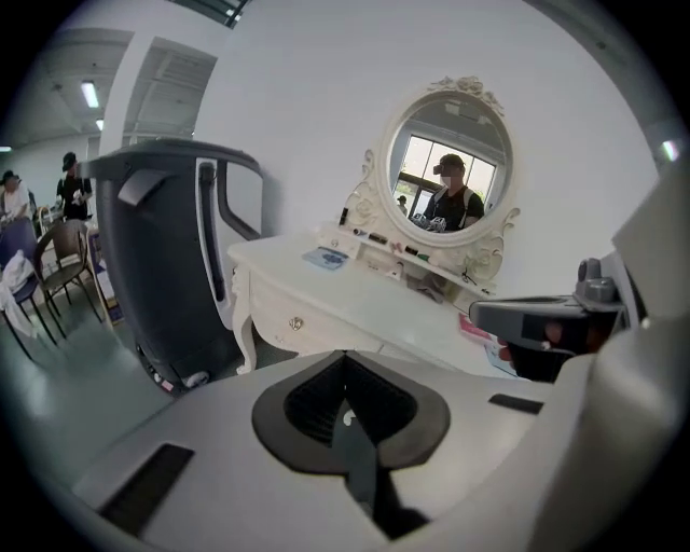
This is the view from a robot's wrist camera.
The estimated depth of the table at (355, 303) from the camera is 36.9 cm.
How much farther the surface at (256, 340) is than the surface at (454, 247) from the camera: 40.5 cm.
In this image, the depth of the surface at (245, 254) is roughly 40.4 cm.
Relative to the camera, the surface at (334, 215) sits at a depth of 67.2 cm.
The surface at (330, 154) lies at roughly 59.6 cm from the camera.
